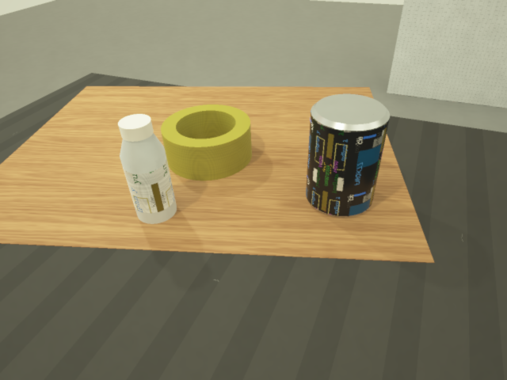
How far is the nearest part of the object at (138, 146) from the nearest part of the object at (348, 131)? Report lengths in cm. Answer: 14.5 cm
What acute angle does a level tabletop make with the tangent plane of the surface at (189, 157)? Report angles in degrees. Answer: 90 degrees
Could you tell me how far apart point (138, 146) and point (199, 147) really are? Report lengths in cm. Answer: 9.3 cm
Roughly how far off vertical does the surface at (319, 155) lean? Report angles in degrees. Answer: 0 degrees
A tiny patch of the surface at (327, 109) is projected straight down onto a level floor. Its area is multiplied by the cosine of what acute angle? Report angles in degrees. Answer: 0 degrees
